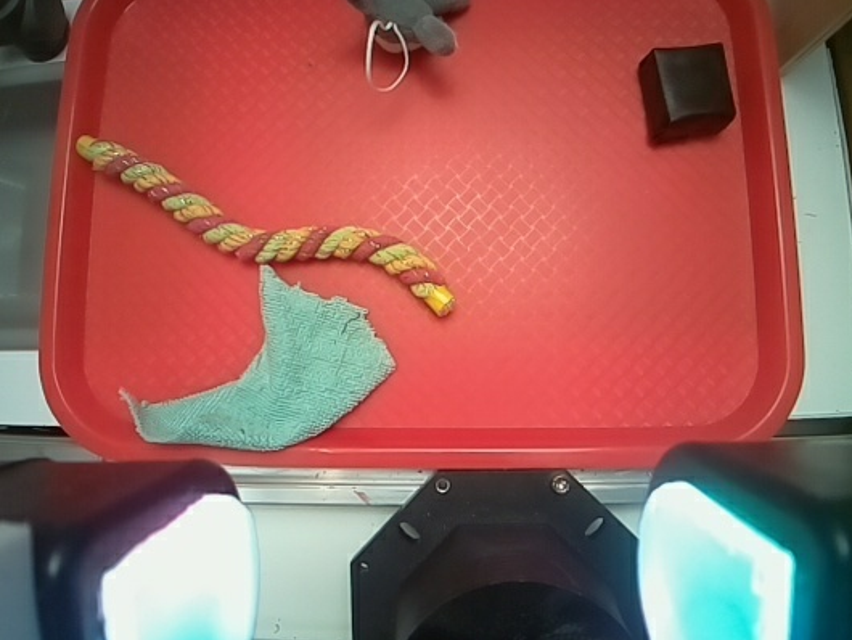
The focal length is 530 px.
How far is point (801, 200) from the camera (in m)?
0.303
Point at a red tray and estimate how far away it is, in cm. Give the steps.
Pixel: (622, 327)
Edge pixels: (53, 199), (790, 199)
Size in pixels = 790 - 53 = 737 px
Real size ≈ 41.3 cm
Distance = focal length * real size / size in pixels = 530 * 41.3 / 737 = 29.7 cm
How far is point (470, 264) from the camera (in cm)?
29.4
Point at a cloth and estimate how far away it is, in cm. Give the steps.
Pixel: (323, 359)
Edge pixels: (188, 443), (347, 302)
Size in pixels = sqrt((347 - 188)^2 + (443 - 302)^2) = 213 px
Real size ≈ 11.3 cm
Distance = focal length * real size / size in pixels = 530 * 11.3 / 213 = 28.1 cm
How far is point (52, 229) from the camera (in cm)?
28.7
